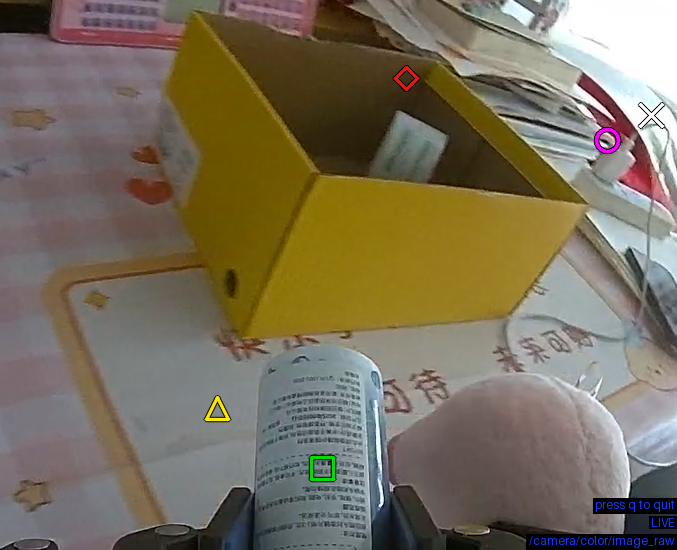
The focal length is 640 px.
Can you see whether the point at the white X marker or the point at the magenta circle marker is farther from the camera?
the point at the white X marker
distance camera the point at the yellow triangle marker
33.2 cm
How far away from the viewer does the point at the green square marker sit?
13.1 cm
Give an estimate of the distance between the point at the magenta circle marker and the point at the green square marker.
86.7 cm
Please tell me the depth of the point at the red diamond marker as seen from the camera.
56.6 cm
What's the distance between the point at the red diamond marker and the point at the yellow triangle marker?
36.4 cm
